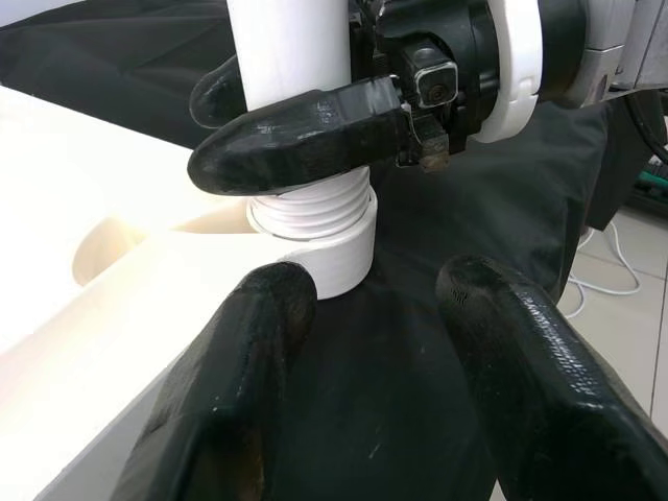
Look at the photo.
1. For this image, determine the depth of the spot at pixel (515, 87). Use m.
0.121
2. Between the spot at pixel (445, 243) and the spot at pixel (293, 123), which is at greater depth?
spot at pixel (445, 243)
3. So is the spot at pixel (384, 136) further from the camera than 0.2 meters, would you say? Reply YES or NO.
NO.
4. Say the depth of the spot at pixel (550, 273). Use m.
0.207
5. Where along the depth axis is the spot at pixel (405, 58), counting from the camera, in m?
0.115
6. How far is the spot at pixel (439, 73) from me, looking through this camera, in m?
0.110
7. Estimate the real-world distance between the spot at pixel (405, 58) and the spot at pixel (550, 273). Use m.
0.142
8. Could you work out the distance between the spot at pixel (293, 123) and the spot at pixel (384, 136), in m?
0.026
